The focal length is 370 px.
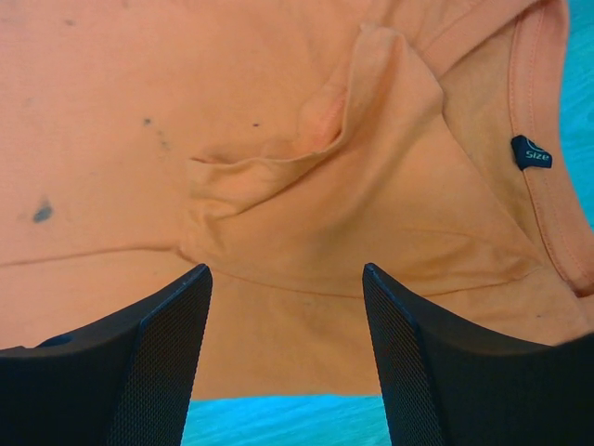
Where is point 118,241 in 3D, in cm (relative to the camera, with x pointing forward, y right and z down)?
(25.1, -12.6, 1.1)

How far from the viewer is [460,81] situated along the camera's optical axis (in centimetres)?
19.5

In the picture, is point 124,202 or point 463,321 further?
point 124,202

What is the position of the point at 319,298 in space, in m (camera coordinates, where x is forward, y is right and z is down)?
(0.220, 0.012, 0.044)

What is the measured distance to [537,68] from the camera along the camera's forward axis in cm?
18.7

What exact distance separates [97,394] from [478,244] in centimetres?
19.0

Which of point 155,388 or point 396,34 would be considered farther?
point 396,34

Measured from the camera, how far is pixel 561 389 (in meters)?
0.041

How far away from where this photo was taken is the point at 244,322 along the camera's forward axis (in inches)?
9.15

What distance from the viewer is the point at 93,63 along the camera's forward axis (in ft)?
0.804

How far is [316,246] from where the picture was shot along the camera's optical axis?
0.719 ft

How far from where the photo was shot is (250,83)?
0.725 ft

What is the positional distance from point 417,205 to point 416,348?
13.4 centimetres

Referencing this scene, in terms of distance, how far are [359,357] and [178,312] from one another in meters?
0.138

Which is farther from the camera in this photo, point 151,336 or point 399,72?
point 399,72

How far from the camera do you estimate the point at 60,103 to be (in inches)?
9.98

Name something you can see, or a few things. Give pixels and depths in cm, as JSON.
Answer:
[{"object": "small dark size label", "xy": [531, 153], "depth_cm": 18.3}]

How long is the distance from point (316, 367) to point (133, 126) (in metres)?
0.196
